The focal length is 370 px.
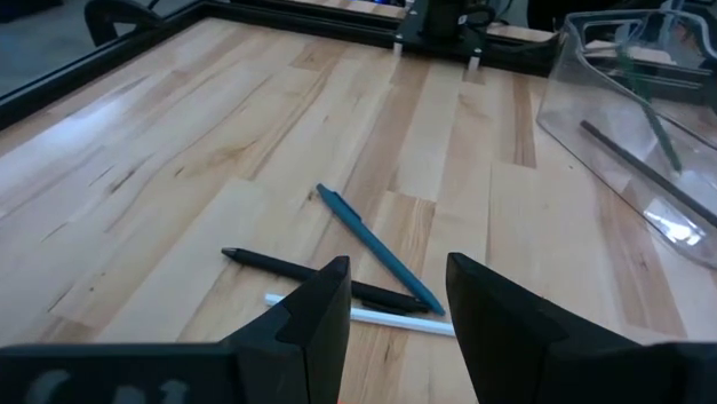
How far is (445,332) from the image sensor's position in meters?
0.23

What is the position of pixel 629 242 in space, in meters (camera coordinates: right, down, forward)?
(0.221, 0.033, 0.297)

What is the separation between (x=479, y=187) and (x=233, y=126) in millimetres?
250

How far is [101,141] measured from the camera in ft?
1.15

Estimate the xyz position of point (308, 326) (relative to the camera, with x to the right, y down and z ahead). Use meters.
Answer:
(-0.009, 0.022, 0.064)

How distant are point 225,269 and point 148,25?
0.41 m

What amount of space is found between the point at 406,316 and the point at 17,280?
25.3 cm

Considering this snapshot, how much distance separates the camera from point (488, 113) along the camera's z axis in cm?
42.9

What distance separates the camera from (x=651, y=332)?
23.9cm

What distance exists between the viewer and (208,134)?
1.205 feet

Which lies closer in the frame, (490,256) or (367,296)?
(367,296)

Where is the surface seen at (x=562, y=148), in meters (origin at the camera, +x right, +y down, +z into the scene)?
(0.215, -0.057, 0.388)

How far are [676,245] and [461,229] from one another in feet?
0.58

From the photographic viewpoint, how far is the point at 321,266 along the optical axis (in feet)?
0.86

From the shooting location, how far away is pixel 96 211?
0.29 meters

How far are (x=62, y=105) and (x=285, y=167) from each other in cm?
25.7

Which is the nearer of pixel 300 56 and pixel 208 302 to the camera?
pixel 208 302

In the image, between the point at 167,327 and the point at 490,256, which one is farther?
the point at 490,256

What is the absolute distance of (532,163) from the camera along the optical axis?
366 millimetres

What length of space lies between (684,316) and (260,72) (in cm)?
47.6

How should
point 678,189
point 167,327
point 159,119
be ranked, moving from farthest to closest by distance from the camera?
point 159,119
point 678,189
point 167,327

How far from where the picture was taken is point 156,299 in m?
0.24

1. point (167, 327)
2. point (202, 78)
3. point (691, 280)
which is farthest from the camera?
point (202, 78)
